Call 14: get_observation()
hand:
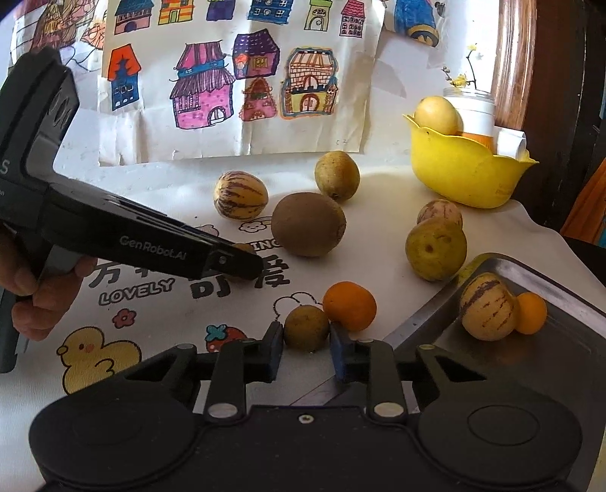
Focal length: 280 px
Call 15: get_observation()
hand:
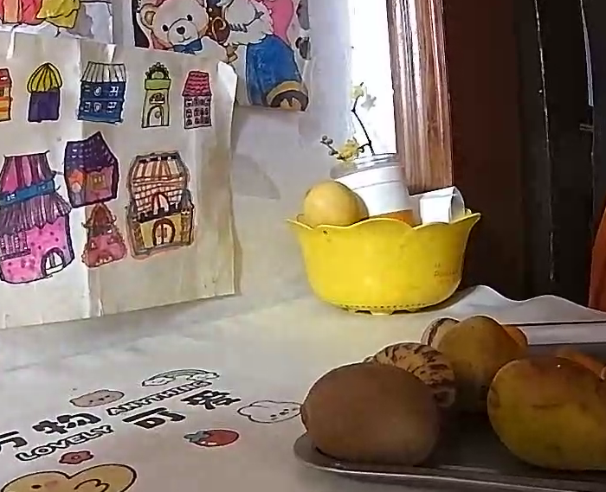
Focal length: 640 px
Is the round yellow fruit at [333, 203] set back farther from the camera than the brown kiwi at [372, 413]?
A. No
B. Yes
B. Yes
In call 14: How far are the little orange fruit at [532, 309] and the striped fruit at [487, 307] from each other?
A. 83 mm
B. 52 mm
B. 52 mm
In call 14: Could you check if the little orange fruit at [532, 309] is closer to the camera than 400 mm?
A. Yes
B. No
A. Yes
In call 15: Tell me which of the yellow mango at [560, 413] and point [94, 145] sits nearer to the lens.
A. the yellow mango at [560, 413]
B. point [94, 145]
A. the yellow mango at [560, 413]
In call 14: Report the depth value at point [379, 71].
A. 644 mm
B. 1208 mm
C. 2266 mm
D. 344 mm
D. 344 mm
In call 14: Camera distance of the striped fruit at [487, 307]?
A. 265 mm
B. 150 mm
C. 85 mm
B. 150 mm
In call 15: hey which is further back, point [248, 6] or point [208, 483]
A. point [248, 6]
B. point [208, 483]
A. point [248, 6]
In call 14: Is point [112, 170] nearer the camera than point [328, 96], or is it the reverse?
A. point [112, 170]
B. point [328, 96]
A. point [112, 170]
